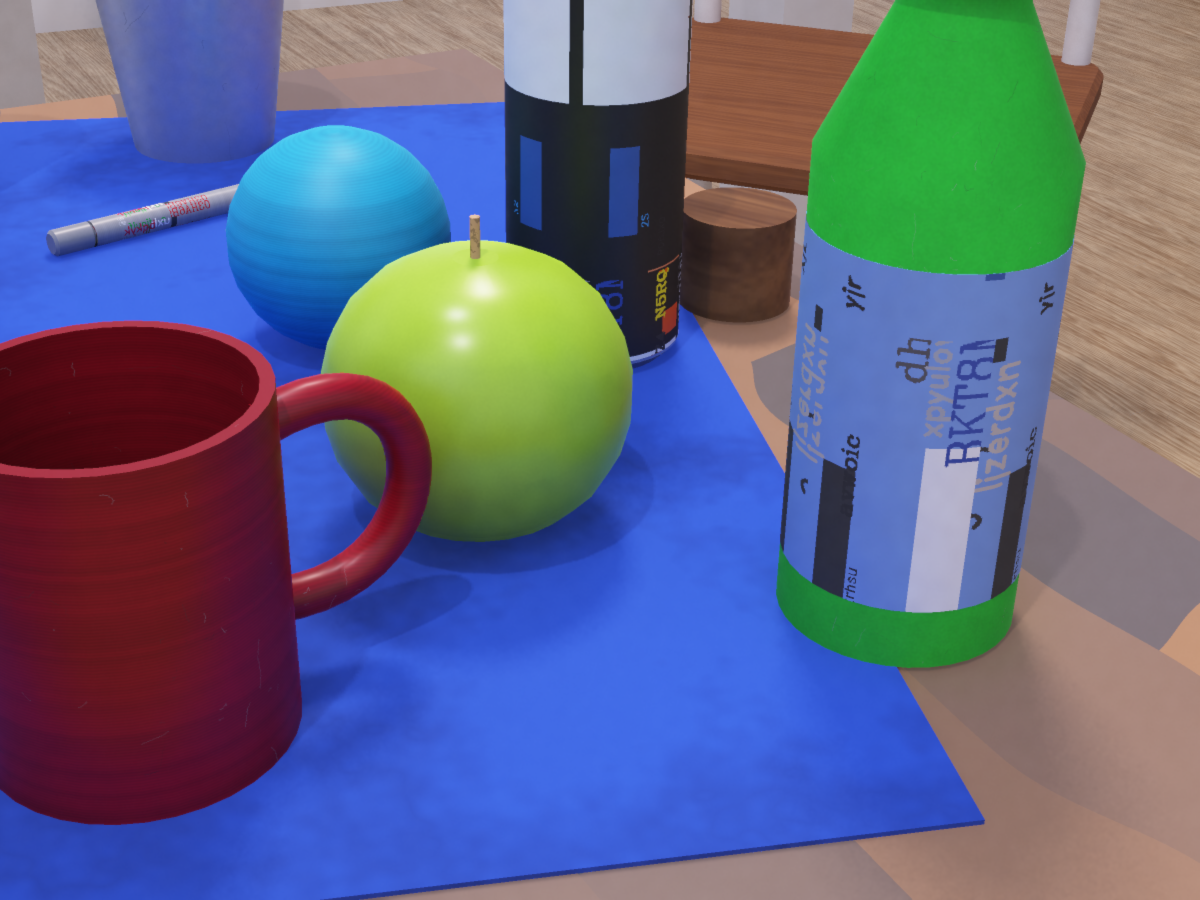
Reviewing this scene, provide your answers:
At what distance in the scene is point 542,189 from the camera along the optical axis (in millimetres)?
482

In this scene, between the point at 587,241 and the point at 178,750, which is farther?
the point at 587,241

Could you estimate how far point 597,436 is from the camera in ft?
1.308

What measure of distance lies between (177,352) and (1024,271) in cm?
17.3

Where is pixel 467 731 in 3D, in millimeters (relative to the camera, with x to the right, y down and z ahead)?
(-28, 59, 359)

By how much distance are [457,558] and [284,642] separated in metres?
0.081

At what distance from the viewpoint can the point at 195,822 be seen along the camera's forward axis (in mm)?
333

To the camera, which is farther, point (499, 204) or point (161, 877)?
point (499, 204)

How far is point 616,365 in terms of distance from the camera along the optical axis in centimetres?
40.4

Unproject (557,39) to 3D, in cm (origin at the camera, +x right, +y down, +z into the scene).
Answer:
(-1.1, -11.1, 45.9)

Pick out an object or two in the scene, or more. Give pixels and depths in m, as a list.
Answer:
- cylinder (737, 254): 0.532 m

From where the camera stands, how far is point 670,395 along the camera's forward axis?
0.498m

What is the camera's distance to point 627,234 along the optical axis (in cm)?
48.6

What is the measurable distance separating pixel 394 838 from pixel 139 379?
4.29 inches

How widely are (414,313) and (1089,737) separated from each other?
0.575 feet

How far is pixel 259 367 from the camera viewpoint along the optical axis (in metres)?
0.333

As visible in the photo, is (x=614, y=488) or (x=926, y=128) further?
(x=614, y=488)

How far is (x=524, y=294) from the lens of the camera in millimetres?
393
